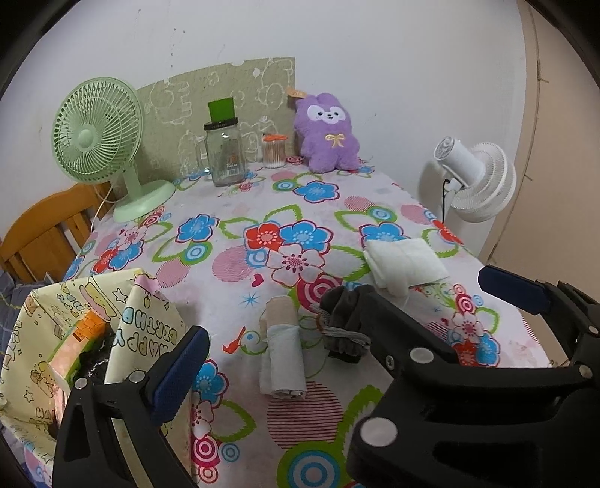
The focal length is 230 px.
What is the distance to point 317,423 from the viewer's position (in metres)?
0.142

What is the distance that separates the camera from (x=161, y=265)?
0.913 feet

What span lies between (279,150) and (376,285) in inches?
15.88

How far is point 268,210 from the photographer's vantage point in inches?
14.36

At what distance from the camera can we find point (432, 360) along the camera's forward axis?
0.175 ft

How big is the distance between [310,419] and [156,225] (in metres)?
0.398

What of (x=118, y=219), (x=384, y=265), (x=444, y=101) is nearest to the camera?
(x=384, y=265)

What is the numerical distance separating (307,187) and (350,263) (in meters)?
0.217

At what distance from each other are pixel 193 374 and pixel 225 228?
274 millimetres

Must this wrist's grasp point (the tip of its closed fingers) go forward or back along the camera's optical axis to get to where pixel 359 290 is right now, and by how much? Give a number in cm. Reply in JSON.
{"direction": "forward", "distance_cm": 4.8}

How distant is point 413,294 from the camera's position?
0.228 m

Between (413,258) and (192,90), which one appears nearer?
(413,258)

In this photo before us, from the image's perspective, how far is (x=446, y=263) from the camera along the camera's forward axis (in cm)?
25.9

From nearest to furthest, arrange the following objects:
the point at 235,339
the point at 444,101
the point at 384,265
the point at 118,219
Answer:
the point at 235,339, the point at 384,265, the point at 118,219, the point at 444,101

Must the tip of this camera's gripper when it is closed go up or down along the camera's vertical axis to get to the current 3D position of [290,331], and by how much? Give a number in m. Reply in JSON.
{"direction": "down", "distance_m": 0.022}

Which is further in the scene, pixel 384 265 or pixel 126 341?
pixel 384 265

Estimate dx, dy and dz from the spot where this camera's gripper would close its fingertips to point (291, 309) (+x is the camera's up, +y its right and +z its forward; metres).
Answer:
(-0.008, -0.009, 0.075)

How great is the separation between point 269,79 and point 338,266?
1.631 feet

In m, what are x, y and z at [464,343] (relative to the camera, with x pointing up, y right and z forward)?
(-0.080, 0.160, 0.176)

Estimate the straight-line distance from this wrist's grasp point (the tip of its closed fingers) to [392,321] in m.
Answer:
0.063

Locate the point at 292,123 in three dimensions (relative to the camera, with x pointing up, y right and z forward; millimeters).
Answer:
(361, -25, 525)

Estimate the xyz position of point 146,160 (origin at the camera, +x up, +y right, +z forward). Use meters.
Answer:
(0.274, -0.423, 0.475)

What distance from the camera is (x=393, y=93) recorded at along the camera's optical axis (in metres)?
0.501

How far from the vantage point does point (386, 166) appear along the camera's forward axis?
2.177 ft

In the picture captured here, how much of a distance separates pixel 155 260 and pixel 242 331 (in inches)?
7.50

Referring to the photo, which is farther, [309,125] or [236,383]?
[309,125]

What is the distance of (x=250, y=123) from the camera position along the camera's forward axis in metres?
0.499
